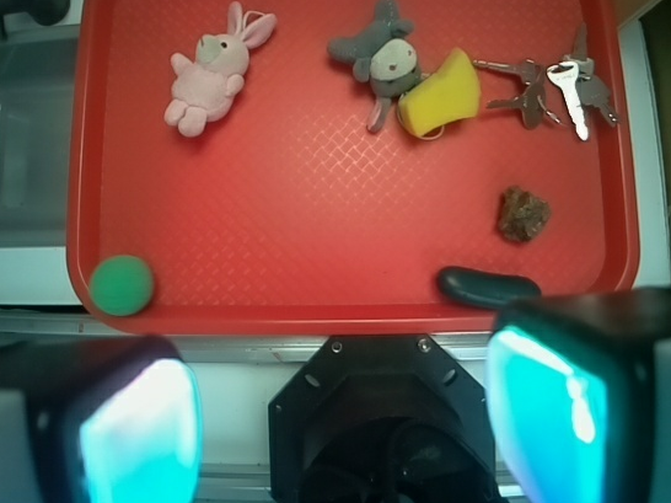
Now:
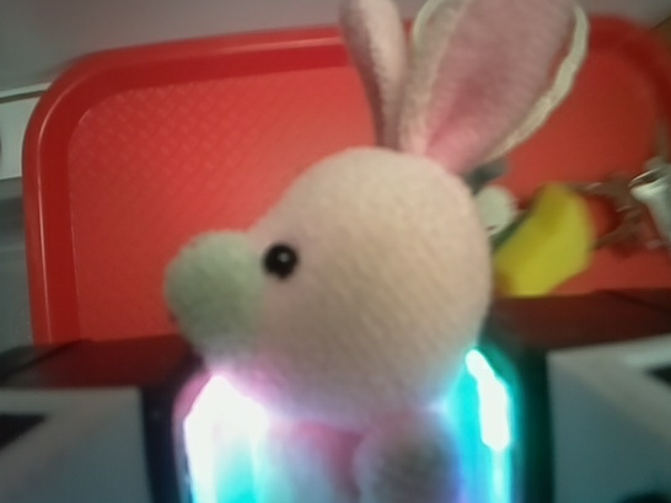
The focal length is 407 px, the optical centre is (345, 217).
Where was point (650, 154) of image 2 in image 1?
[571, 50]
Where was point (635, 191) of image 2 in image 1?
[551, 77]
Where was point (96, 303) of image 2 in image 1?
[118, 108]
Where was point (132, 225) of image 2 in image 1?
[149, 59]
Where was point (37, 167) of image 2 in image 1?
[91, 15]
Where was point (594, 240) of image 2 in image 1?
[501, 109]
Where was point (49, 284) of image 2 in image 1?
[88, 89]
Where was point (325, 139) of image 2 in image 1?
[293, 11]
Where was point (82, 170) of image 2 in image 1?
[122, 20]
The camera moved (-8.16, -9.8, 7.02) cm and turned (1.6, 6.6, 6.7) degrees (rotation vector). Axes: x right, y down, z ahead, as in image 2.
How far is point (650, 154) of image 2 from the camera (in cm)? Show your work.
Match in image 1: (571, 50)
Lens distortion: too large to triangulate
Estimated depth ~ 26.1 cm
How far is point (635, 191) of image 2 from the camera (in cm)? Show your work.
Match in image 1: (551, 77)
Lens distortion: too large to triangulate
Estimated depth ~ 25.1 cm
